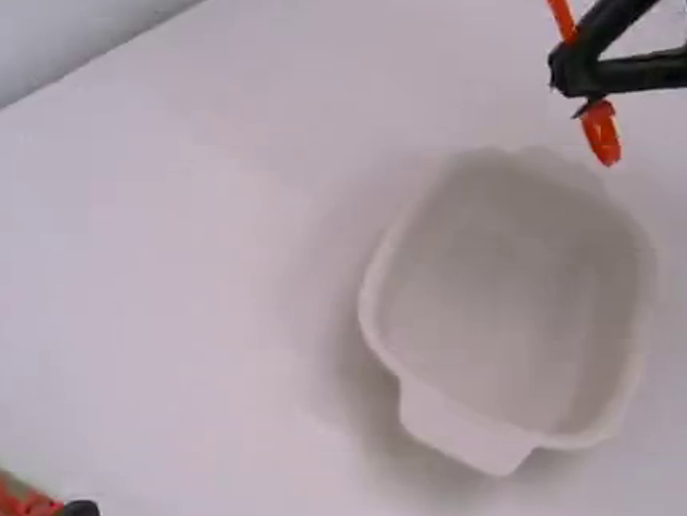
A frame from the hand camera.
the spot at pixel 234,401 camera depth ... 11.7 inches
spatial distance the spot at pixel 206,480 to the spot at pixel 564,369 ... 7.8 inches
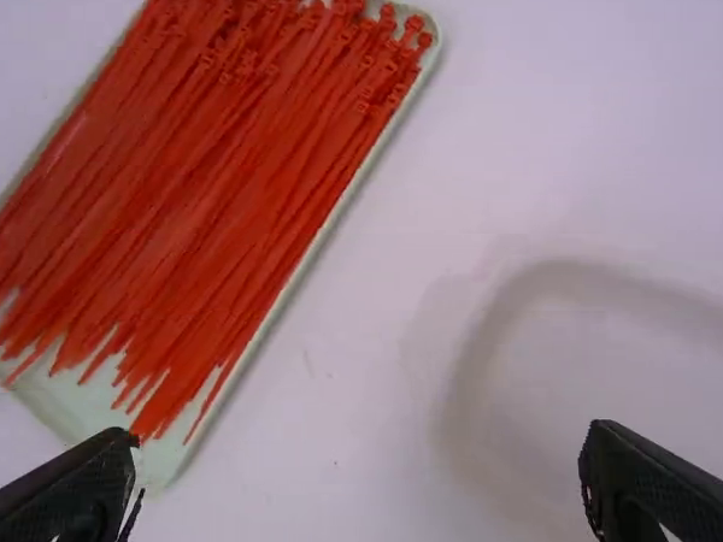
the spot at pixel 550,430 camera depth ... 9.6 inches
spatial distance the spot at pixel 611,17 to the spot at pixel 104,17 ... 16.3 inches
